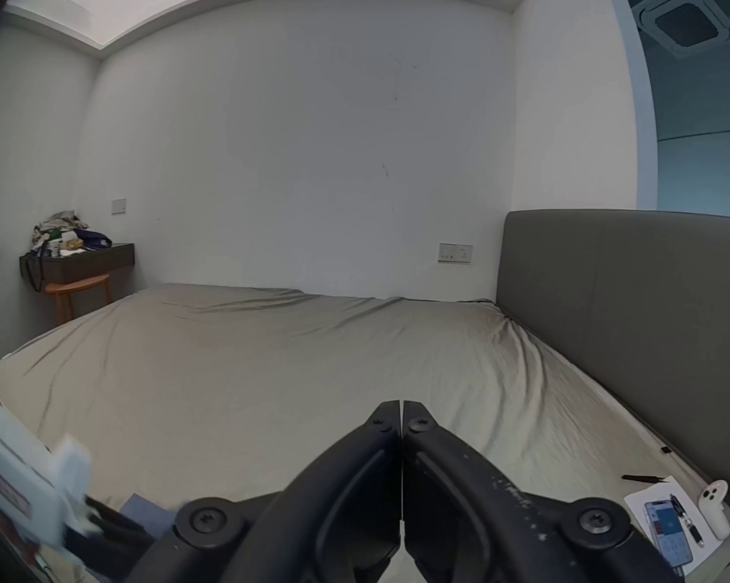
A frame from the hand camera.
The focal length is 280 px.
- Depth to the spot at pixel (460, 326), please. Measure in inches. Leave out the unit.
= 42.0
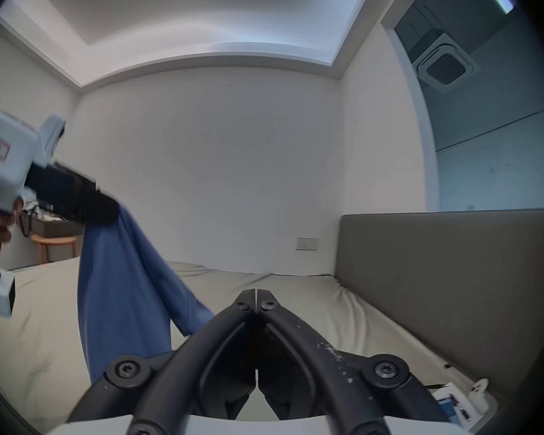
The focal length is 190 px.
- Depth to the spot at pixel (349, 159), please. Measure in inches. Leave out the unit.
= 55.6
